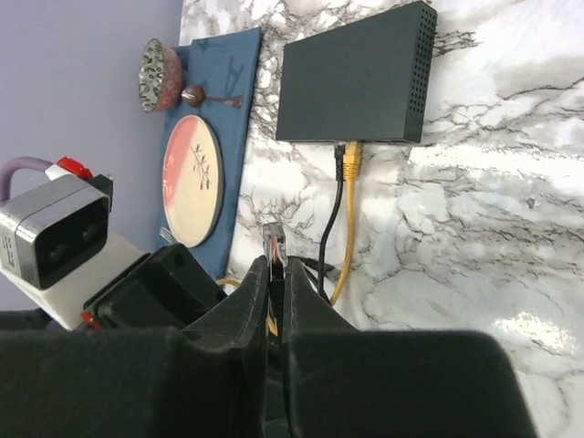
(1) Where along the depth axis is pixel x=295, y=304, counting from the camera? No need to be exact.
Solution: around 4 inches
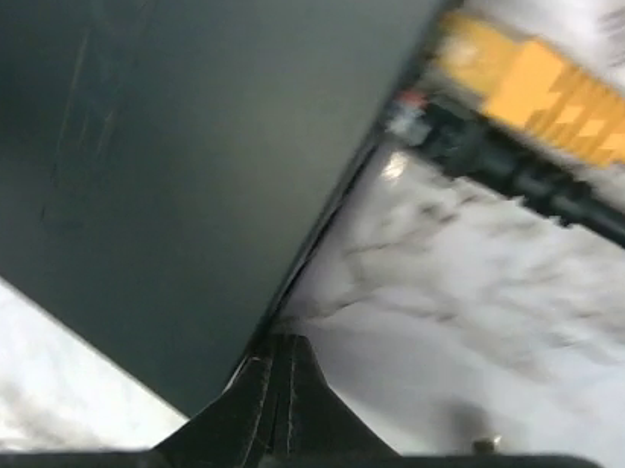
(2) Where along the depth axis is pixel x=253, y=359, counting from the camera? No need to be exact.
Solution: around 5 inches
